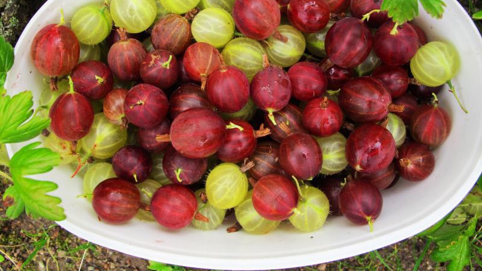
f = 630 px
Can you tell how far the green leaf at (32, 186) is from the camera in cm? Roughly is fine. 27 cm
Find the distance between the green leaf at (32, 186) and the surface at (217, 80). Report lengths in cm. Roughly is fine. 9 cm
what depth is the dark purple gooseberry at (271, 90) at
Report lengths in cm. Roughly is fine. 29 cm
How far is it from the berry stem at (456, 96) over to the dark purple gooseberry at (271, 90) in cm? Roughly is fine. 9 cm
Give me the range from the camera to the berry stem at (456, 96). Report lengths in cm. Roughly is fine. 30 cm
What depth would a depth sensor at the camera report for the surface at (203, 117) in cm? Roughly is fine. 28 cm
